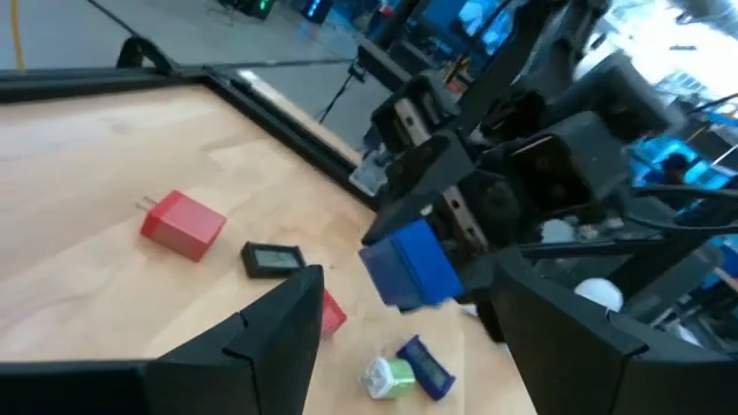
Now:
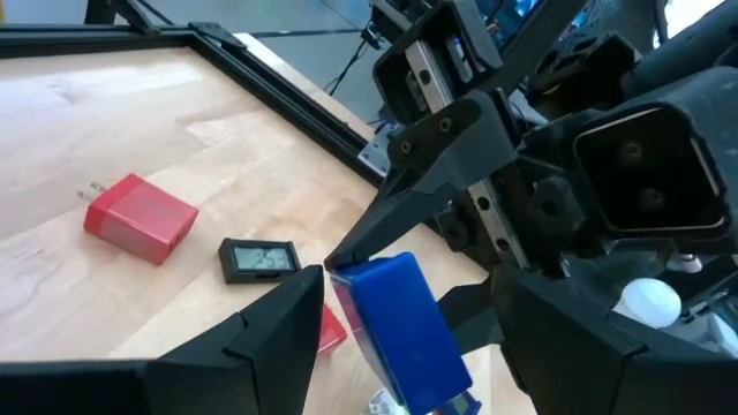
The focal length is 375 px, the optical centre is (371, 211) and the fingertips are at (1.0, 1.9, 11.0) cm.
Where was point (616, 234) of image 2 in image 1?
[541, 216]
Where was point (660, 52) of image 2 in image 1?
[559, 99]
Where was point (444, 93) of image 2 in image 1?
[423, 132]
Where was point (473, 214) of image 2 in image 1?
[448, 213]
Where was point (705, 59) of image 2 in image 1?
[579, 105]
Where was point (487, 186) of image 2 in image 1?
[456, 192]
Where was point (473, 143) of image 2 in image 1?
[446, 163]
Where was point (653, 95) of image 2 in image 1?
[551, 128]
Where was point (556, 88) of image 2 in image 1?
[501, 124]
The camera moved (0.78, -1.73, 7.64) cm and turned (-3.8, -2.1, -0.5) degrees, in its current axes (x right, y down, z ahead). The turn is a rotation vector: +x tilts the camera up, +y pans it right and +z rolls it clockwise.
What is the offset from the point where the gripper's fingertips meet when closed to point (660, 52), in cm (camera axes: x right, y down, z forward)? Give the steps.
Match in image 1: (559, 99)
Lens distortion: small
Without the rotation = (559, 99) rotated by (3.8, 2.1, 0.5) degrees = (582, 71)
Parallax in x = 582 - 660 = -78 px
Pixels from centre = 582 - 371 = 211 px
Depth = (focal length × move right - pixels from centre × move ahead) / parallax = (375 × 0.78 - 211 × 7.64) / (-78) = (292.5 - 1612.04) / (-78) = -1319.54 / (-78) = 16.9 cm
Right of the camera ≈ 13.2 cm
Down from the camera ≈ -7.3 cm
From the fingertips = (right, down, depth) - fingertips = (13.2, -7.3, 16.9) - (1.0, 1.9, 11.0) = (12.2, -9.2, 5.9) cm
Would the fingertips close on that exact spot? no
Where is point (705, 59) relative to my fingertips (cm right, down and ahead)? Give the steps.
Match in image 1: (579, 105)
Lens distortion: small
Without the rotation = (579, 105) rotated by (3.8, 2.1, 0.5) degrees = (603, 77)
Parallax in x = 603 - 705 = -102 px
Pixels from centre = 603 - 371 = 232 px
Depth = (focal length × move right - pixels from centre × move ahead) / parallax = (375 × 0.78 - 232 × 7.64) / (-102) = (292.5 - 1772.48) / (-102) = -1479.98 / (-102) = 14.5 cm
Right of the camera = (x - centre x) × depth / focal length = (705 - 371) × 14.5 / 375 = 12.9 cm
Down from the camera = (y - centre y) × depth / focal length = (59 - 211) × 14.5 / 375 = -5.9 cm
From the fingertips = (right, down, depth) - fingertips = (12.9, -5.9, 14.5) - (1.0, 1.9, 11.0) = (11.9, -7.8, 3.5) cm
Would the fingertips close on that exact spot? no
